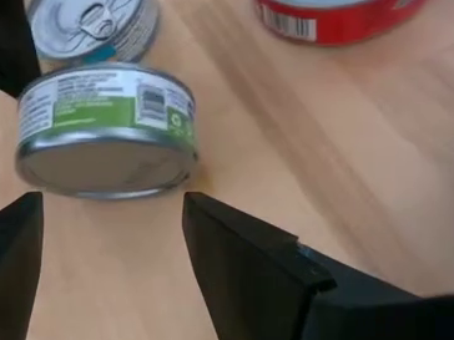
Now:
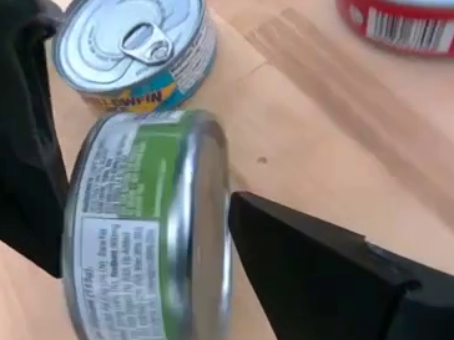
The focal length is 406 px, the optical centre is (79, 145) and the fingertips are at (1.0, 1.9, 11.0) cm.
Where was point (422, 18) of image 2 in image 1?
[293, 15]
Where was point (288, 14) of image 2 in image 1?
[216, 1]
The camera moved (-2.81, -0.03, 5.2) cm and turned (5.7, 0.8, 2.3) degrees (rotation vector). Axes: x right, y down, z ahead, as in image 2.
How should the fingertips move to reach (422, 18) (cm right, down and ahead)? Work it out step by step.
Match in image 1: (293, 15)
Lens distortion: small
Without the rotation = (293, 15) rotated by (-5.7, -0.8, -2.3) degrees = (276, 51)
Shift in x = 276 - 422 = -146 px
Pixels from centre = 276 - 79 = 197 px
Depth = (focal length * move right - pixels from centre * move ahead) / shift = (406 * (-2.81) - 197 * 5.2) / (-146) = (-1140.86 - 1024.4) / (-146) = -2165.26 / (-146) = 14.8 cm
Right of the camera ≈ 12.7 cm
Down from the camera ≈ -4.7 cm
From the fingertips = (right, down, depth) - fingertips = (12.7, -4.7, 14.8) - (1.0, 1.9, 11.0) = (11.7, -6.6, 3.8) cm
Is that point where the fingertips would close? no
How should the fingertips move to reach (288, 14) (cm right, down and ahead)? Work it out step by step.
Match in image 1: (216, 1)
Lens distortion: small
Without the rotation = (216, 1) rotated by (-5.7, -0.8, -2.3) degrees = (201, 41)
Shift in x = 201 - 288 = -87 px
Pixels from centre = 201 - 79 = 122 px
Depth = (focal length * move right - pixels from centre * move ahead) / shift = (406 * (-2.81) - 122 * 5.2) / (-87) = (-1140.86 - 634.4) / (-87) = -1775.26 / (-87) = 20.4 cm
Right of the camera ≈ 10.7 cm
Down from the camera ≈ -6.7 cm
From the fingertips = (right, down, depth) - fingertips = (10.7, -6.7, 20.4) - (1.0, 1.9, 11.0) = (9.7, -8.6, 9.4) cm
Is that point where the fingertips would close? no
